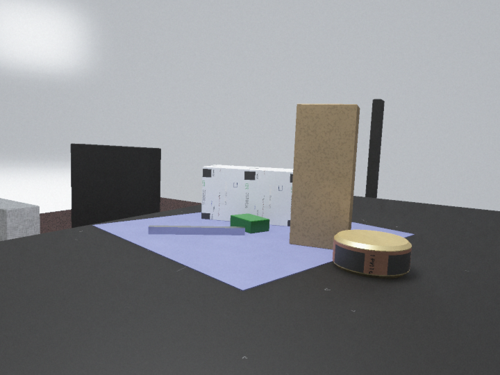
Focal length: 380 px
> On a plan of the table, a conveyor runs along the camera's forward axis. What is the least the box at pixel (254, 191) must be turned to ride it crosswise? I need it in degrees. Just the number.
13
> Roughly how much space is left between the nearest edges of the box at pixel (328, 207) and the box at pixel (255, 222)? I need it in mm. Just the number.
50
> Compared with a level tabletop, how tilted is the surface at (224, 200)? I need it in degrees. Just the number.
90
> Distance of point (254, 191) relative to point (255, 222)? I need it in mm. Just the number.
81
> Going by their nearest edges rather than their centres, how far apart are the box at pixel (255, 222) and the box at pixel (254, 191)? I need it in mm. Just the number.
13
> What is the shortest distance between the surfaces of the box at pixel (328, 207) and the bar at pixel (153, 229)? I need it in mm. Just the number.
72
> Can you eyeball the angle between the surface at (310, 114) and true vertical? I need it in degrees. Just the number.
0
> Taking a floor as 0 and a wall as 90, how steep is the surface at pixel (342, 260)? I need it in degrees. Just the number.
90
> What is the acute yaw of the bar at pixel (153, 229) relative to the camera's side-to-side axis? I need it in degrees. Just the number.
7
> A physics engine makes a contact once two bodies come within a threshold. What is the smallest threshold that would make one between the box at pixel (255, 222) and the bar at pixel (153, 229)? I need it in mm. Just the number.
8
